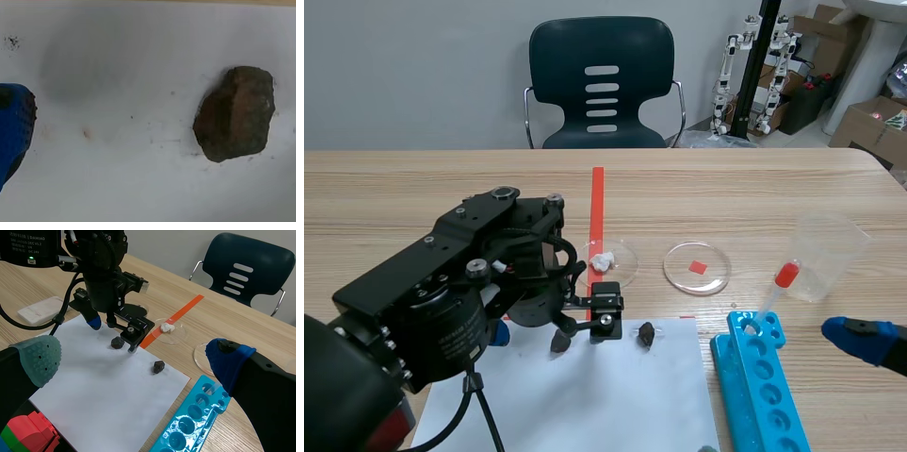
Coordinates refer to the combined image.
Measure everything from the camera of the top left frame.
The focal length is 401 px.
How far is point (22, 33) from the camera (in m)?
0.115
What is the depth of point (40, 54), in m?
0.118
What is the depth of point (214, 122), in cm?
11.4
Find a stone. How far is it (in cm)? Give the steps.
Position in the image: (233, 113)
Edge pixels: (223, 161), (245, 66)
Size in pixels = √((245 − 223)² + (161 − 66)²) = 98 px
Physical size ≈ 2.8 cm
Distance from the camera = focal length × physical size ÷ size in pixels = 401 × 2.8 ÷ 98 = 11.5 cm
